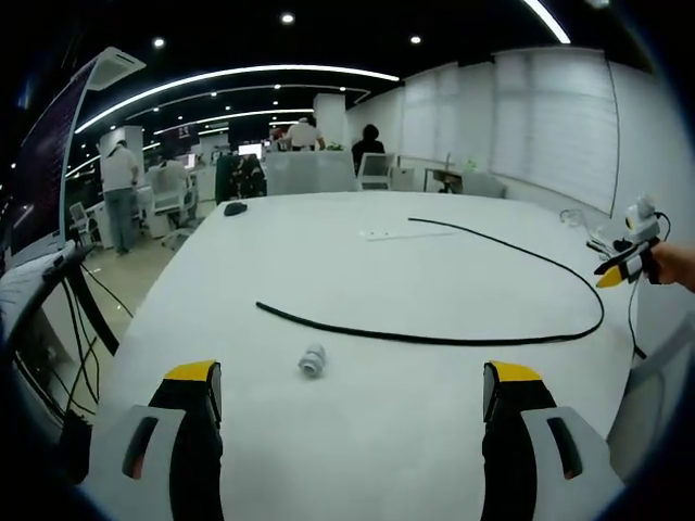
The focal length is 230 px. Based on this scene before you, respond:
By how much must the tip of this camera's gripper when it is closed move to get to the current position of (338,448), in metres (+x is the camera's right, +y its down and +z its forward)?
(-0.014, 0.086, 0.022)

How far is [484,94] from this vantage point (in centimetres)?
212.2

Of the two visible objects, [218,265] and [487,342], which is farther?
[218,265]

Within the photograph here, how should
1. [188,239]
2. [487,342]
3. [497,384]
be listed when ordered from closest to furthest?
[497,384], [487,342], [188,239]

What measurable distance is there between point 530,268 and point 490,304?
242mm

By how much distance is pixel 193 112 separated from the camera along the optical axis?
12.868 ft

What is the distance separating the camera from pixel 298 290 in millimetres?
337

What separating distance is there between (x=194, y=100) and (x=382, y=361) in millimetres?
6580

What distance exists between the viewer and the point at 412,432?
0.149 m

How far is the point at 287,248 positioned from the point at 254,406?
1.159ft

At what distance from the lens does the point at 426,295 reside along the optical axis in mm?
334

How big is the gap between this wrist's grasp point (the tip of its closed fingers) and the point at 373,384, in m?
0.101

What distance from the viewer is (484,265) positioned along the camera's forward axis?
0.433 meters

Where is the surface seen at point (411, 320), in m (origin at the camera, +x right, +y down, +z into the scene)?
(0.076, 0.073, 0.283)

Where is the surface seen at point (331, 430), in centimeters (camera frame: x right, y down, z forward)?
(-1.6, 13.6, 15.2)

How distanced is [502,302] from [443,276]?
11.7 cm

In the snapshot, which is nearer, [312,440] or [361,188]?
[312,440]

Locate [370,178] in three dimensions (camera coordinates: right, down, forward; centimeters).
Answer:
(24.5, -107.5, 275.6)

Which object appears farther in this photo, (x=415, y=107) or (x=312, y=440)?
(x=415, y=107)

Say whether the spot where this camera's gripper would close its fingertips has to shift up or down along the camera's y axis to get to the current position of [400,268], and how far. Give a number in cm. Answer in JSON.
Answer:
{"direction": "up", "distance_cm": 5.0}

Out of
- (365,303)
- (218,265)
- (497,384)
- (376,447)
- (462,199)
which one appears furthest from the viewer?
(462,199)

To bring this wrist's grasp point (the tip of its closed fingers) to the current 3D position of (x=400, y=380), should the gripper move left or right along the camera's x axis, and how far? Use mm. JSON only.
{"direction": "right", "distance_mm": 44}

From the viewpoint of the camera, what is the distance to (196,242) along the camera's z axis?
19.73 inches

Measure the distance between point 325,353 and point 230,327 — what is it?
128 millimetres

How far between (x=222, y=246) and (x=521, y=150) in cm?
305.7

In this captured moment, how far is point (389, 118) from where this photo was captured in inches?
176.24

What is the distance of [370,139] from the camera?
2.694m
